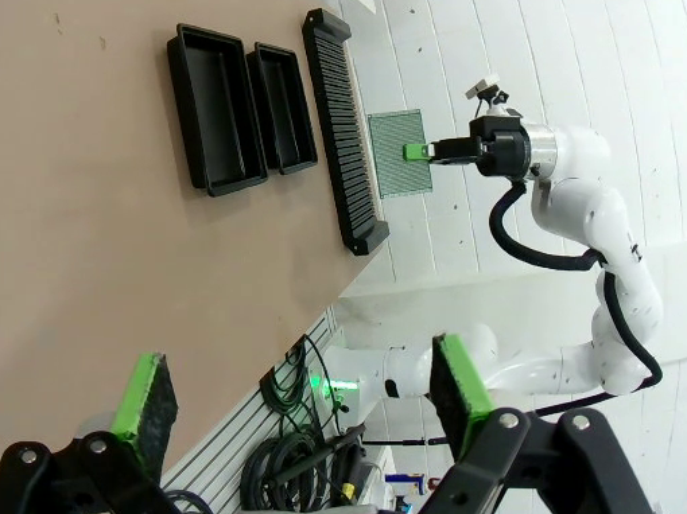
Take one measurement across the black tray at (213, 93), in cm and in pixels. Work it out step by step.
Real size ≈ 18.9 cm
Edge pixels: (201, 29), (232, 191)
Apparent size = √((232 - 201)² + (191 - 29)²) = 165 px
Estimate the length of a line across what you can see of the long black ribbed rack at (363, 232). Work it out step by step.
Real size ≈ 47.1 cm
Edge pixels: (322, 9), (369, 252)
Apparent size = √((369 - 322)² + (252 - 9)²) = 248 px
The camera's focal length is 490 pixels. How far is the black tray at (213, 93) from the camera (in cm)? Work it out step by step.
Distance = focal length × real size / apparent size = 490 × 18.9 / 165 = 56.1 cm
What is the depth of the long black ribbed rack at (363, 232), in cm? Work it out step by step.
Distance = focal length × real size / apparent size = 490 × 47.1 / 248 = 93.1 cm
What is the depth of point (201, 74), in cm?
55.3
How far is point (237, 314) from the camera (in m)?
0.558
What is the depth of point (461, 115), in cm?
194.8
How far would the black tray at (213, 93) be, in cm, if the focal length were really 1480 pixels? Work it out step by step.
Distance = focal length × real size / apparent size = 1480 × 18.9 / 165 = 169.5 cm
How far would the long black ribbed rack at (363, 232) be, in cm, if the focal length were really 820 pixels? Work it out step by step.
Distance = focal length × real size / apparent size = 820 × 47.1 / 248 = 155.7 cm
